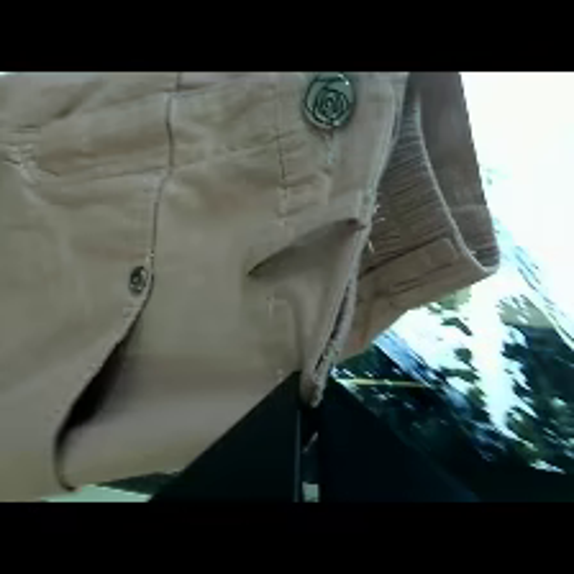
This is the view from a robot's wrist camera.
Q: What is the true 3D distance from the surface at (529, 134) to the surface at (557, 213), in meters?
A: About 0.036 meters.
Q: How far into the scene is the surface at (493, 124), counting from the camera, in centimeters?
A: Roughly 23.8 centimeters.
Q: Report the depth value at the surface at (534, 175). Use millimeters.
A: 244 millimeters, roughly.
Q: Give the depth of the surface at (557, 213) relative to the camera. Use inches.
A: It's about 9.8 inches away.
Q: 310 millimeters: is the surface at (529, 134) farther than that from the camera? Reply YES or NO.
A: NO
